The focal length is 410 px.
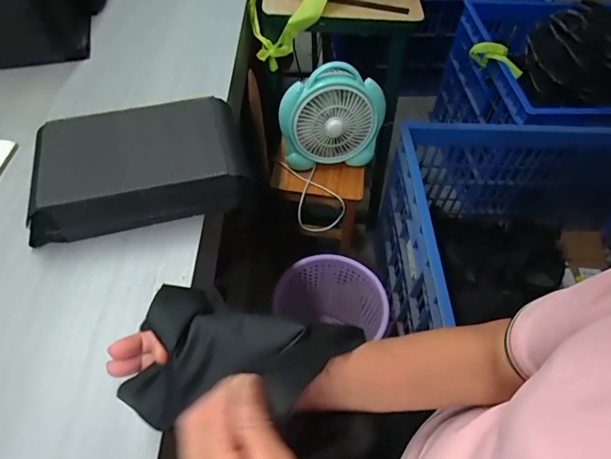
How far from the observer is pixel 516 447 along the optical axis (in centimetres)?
26.2

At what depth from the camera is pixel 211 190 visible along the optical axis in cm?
52.1

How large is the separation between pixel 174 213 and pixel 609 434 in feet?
1.56

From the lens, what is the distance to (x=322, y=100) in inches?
35.00

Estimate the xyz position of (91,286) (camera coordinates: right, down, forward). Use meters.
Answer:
(-0.251, 0.067, 0.481)

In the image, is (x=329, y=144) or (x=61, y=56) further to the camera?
(x=329, y=144)

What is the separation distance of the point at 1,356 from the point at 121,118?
0.32 metres

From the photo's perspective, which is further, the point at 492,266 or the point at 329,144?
the point at 492,266

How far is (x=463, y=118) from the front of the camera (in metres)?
1.55

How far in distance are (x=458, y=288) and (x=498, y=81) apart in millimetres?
643

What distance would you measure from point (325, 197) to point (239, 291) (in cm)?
37.4

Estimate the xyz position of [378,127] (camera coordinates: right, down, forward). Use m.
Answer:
(0.173, -0.242, 0.973)

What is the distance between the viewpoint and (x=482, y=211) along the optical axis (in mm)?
1274

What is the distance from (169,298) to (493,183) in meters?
1.06

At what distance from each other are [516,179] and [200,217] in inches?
39.57

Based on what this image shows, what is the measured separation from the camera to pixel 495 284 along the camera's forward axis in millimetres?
1175

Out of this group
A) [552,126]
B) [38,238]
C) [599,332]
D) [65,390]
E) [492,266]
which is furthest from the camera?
[492,266]

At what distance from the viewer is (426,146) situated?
110.7 cm

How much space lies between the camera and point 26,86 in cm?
66.7

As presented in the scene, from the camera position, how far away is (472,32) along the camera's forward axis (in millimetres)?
1391

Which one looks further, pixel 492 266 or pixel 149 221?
pixel 492 266

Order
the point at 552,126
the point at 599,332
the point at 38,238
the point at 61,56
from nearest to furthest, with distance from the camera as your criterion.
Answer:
the point at 599,332, the point at 38,238, the point at 61,56, the point at 552,126

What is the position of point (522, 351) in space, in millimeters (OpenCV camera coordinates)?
(179, 101, 339)
